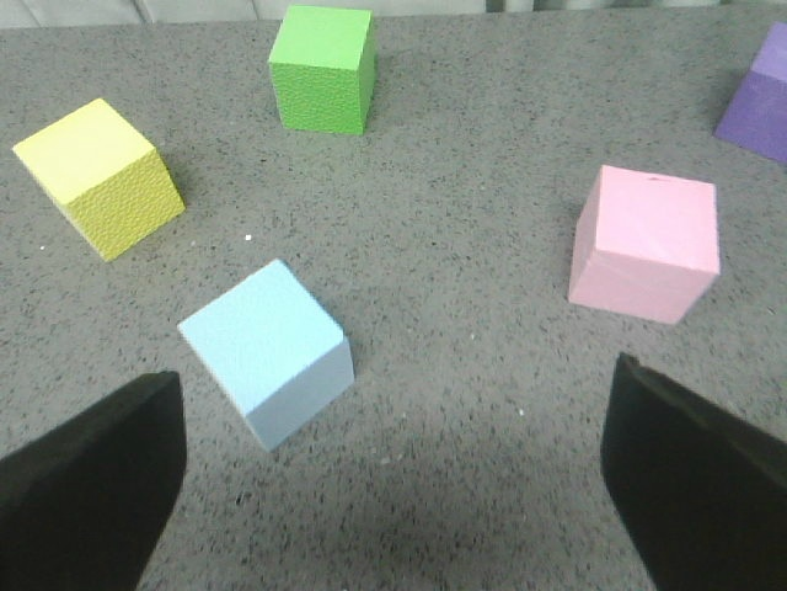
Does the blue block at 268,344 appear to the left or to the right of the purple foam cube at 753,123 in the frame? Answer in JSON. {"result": "left"}
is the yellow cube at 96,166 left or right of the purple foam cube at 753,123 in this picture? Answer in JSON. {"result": "left"}
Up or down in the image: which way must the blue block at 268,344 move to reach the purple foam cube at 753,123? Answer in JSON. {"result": "up"}
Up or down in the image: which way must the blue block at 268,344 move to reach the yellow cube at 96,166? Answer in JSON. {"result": "up"}
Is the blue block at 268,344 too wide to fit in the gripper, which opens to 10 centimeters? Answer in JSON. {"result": false}
